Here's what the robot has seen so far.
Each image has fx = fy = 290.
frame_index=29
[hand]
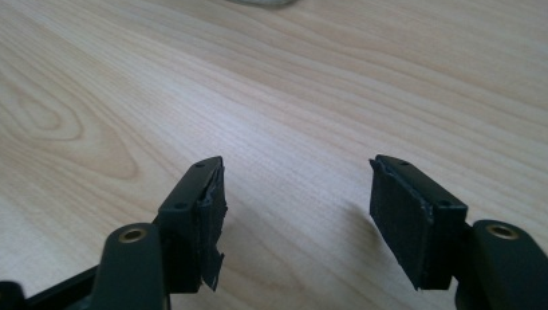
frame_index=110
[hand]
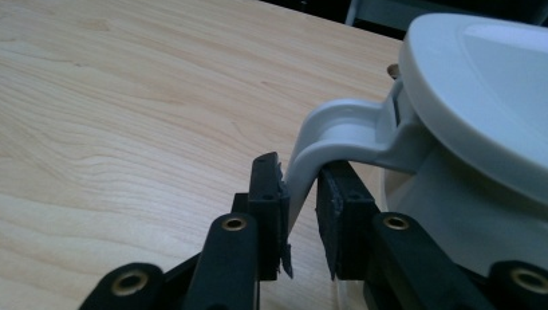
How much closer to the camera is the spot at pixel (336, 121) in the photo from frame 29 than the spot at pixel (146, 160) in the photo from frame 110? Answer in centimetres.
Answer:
4.7
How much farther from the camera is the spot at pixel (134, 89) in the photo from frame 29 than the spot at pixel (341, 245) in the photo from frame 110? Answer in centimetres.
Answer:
7.4
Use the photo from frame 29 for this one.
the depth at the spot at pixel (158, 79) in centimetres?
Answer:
15.4
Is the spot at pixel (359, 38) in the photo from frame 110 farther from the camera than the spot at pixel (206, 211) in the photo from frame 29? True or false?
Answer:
true
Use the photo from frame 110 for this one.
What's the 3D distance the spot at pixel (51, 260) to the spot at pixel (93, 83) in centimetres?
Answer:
15.0
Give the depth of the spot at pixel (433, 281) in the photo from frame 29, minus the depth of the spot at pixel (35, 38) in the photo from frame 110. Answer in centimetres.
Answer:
-20.3
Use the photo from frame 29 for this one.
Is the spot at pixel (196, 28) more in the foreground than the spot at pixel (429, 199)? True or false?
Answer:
false
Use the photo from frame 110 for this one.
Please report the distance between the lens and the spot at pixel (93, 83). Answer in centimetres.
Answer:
23.4
